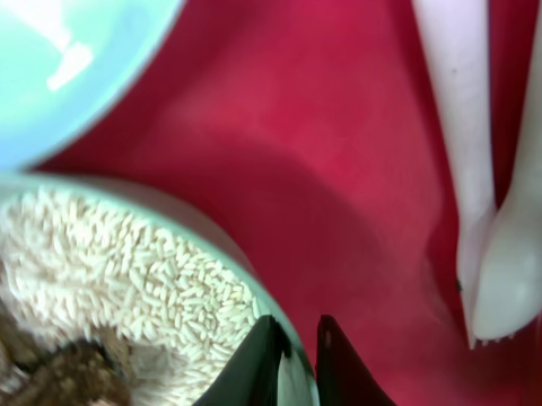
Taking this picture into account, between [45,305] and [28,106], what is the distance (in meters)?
0.059

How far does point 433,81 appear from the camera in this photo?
0.100m

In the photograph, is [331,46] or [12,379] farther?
[12,379]

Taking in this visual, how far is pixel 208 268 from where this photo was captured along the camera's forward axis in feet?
0.380

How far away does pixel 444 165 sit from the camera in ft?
0.361

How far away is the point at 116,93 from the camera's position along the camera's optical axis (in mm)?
100

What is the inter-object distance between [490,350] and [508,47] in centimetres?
10.8

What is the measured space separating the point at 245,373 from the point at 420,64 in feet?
0.299

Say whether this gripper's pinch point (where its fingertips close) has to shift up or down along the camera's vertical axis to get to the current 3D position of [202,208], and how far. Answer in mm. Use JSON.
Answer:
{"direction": "up", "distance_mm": 33}

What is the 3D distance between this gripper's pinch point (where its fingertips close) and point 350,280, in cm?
3.5

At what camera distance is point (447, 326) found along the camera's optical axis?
0.130 m

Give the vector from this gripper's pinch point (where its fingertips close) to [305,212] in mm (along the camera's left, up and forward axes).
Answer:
(-4, 31, 19)

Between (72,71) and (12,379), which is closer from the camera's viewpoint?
(72,71)

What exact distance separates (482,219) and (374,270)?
0.038 metres

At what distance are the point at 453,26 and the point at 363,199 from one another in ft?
0.175

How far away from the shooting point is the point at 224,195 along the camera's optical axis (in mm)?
111

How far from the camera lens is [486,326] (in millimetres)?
115

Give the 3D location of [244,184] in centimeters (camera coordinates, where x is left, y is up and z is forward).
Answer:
(0.8, 0.6, 11.1)

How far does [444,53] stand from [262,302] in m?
0.089

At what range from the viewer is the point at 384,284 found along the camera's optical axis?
0.403 ft

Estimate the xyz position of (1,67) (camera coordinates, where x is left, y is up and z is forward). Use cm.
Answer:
(6.8, 3.4, 9.8)

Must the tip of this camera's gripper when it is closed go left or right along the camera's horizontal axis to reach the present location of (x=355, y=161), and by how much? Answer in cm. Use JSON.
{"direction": "right", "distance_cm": 1.9}

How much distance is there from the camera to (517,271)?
0.106 m

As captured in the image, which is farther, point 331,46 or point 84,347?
point 84,347

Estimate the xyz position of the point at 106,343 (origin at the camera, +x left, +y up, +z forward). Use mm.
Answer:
(52, -45, 121)
